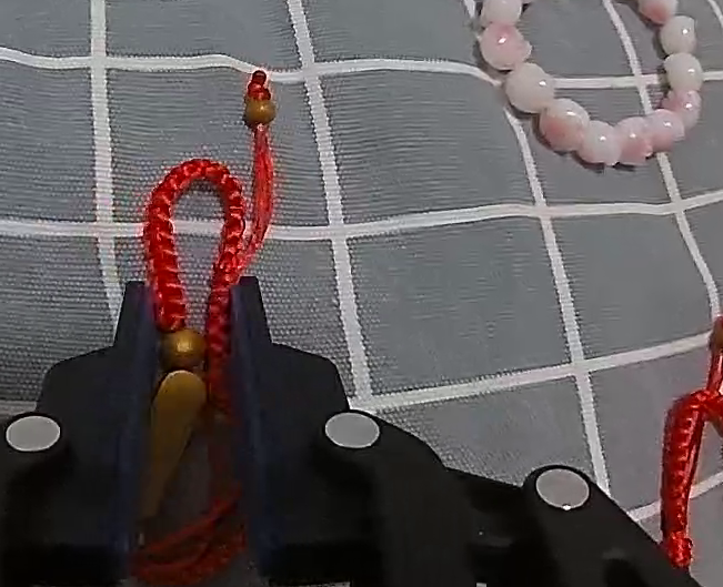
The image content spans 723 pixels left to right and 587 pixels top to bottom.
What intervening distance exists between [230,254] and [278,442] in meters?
0.050

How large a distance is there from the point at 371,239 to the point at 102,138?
2.31 inches

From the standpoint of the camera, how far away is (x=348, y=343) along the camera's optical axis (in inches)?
5.32

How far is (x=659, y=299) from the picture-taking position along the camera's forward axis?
6.35 inches

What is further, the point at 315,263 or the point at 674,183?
the point at 674,183

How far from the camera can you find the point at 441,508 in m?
0.076

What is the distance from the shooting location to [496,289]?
14.7 cm

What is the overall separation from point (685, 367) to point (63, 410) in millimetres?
142

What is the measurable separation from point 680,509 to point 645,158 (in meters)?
0.089

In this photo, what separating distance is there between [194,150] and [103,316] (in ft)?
0.127

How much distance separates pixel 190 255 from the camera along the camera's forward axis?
0.127 meters

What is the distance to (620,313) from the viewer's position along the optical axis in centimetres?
15.6

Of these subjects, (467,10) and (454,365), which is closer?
(454,365)

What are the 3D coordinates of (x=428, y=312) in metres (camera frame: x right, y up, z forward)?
(0.014, -0.004, 0.142)

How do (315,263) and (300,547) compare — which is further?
(315,263)

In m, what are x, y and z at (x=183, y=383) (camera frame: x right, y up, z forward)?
(-0.029, -0.015, 0.111)

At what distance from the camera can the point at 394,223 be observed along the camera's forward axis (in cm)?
14.4

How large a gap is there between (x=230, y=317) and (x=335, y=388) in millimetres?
28

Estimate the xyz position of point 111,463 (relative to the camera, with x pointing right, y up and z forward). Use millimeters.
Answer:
(-29, -22, 78)

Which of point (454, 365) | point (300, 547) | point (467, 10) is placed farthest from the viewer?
point (467, 10)

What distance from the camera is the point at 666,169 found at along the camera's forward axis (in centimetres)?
17.4

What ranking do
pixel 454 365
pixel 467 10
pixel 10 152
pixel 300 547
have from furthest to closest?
pixel 467 10
pixel 454 365
pixel 10 152
pixel 300 547

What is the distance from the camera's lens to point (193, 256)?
5.02 inches
